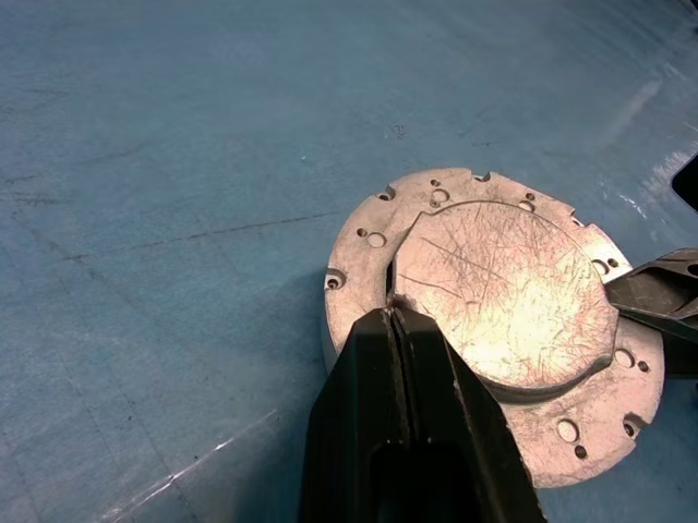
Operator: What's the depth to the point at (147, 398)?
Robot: Approximately 11.6 centimeters
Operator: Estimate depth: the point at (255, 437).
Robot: Approximately 12.0 centimeters
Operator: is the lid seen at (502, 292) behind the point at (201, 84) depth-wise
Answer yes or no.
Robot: No
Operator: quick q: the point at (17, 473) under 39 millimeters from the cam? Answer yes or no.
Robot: No
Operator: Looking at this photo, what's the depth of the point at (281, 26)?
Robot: Approximately 25.4 centimeters
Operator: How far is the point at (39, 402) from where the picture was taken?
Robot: Approximately 10.7 centimeters
